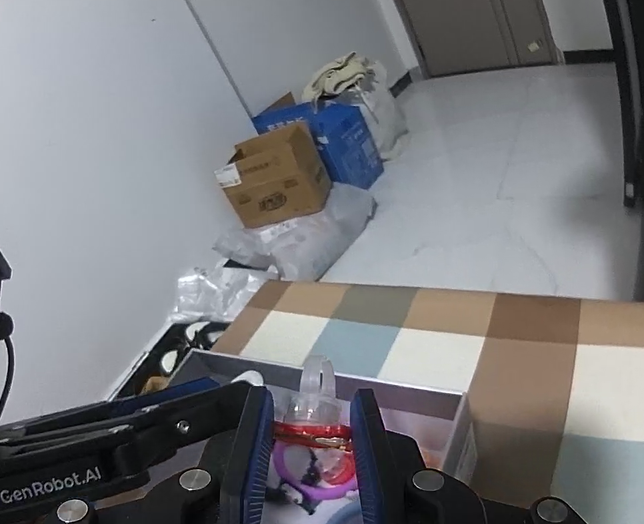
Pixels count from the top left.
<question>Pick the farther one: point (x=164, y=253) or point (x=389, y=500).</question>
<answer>The more distant is point (x=164, y=253).</answer>
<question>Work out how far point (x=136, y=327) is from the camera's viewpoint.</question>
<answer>Point (x=136, y=327) sits about 102.3 cm away.</answer>
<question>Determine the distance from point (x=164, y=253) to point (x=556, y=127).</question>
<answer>Roughly 140.0 cm.</answer>
